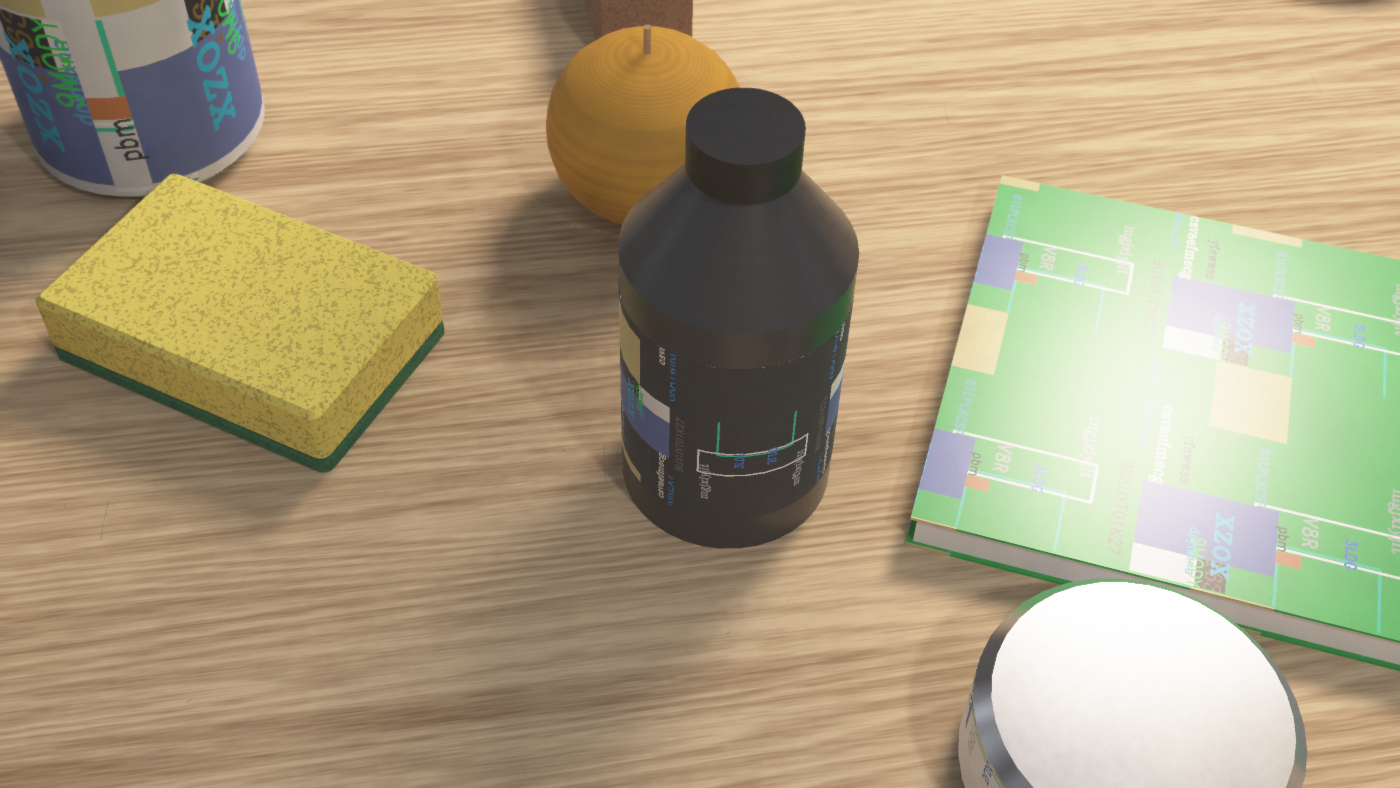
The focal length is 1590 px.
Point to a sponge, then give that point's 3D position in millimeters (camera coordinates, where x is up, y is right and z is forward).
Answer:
[246, 320], at (23, -141, 496)

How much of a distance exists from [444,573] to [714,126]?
0.162 metres

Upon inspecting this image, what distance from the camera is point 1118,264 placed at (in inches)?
21.37

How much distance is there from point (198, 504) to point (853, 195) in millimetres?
255

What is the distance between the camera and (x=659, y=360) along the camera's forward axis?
42.6 cm

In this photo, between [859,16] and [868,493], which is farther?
[859,16]

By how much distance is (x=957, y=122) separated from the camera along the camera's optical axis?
0.612 metres

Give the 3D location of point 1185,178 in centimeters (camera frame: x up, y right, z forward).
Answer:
(8.1, 18.1, 59.4)

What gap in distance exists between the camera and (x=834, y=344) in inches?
16.91

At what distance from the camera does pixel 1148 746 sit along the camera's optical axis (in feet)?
1.310

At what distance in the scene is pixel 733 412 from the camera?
43.0 cm

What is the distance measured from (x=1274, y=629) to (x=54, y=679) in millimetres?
348

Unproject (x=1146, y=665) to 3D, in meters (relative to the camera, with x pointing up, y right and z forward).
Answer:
(-0.071, 0.117, 0.415)

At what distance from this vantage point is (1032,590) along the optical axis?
471mm

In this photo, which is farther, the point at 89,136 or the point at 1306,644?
the point at 89,136

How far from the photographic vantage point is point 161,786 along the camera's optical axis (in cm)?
42.4

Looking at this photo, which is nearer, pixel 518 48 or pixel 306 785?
pixel 306 785

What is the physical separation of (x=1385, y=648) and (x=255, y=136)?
41.8 cm
